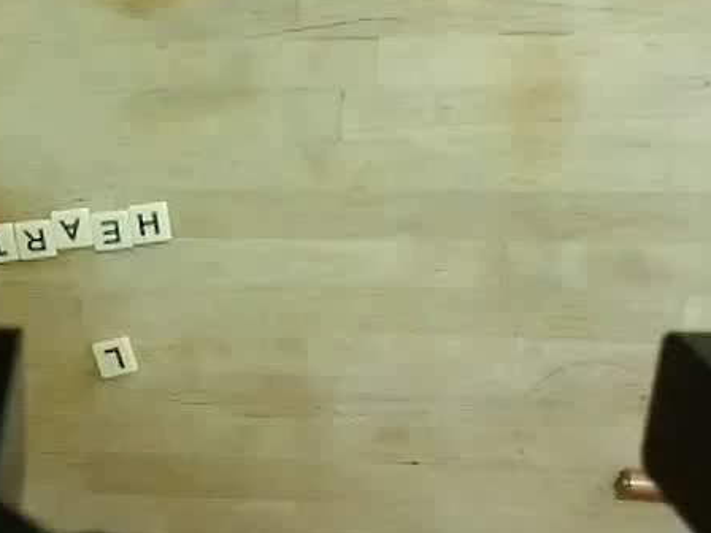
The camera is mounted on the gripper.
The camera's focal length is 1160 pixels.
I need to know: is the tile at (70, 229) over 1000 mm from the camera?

Nope.

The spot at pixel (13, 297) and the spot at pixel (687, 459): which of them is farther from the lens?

The spot at pixel (13, 297).

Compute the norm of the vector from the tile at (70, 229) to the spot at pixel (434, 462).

212 mm.

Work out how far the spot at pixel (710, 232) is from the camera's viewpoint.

561 mm.

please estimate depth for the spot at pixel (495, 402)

583 mm.

